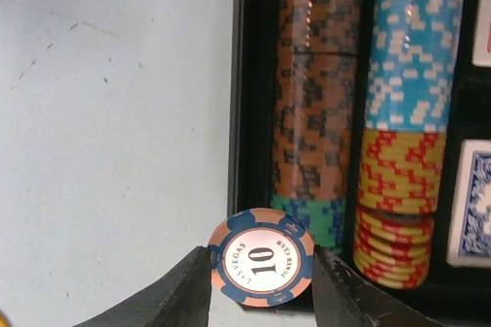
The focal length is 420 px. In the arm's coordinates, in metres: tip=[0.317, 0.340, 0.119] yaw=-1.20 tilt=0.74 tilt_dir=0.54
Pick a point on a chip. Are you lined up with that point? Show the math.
Chip: at (260, 244)
Where the gripper would land if lowered vertically: (261, 255)
Offset right in the picture ≈ 0.001 m
Offset up in the picture ≈ 0.004 m
Picture right, in the arm's axes = (cos(yaw), sin(yaw)) = (cos(-1.20), sin(-1.20)) = (0.362, -0.932)
Picture up, in the arm's axes = (-sin(yaw), cos(yaw)) = (0.932, 0.362)
Move = offset right × picture right + offset up × picture up = 0.001 × (0.362, -0.932) + 0.004 × (0.932, 0.362) = (0.004, 0.001) m
Goal = tip + move = (0.317, 0.340) + (0.004, 0.001) = (0.321, 0.341) m
Length of the move = √(0.004² + 0.001²) = 0.004 m
Lined up (within 0.02 m)? 0.004 < 0.02, so yes
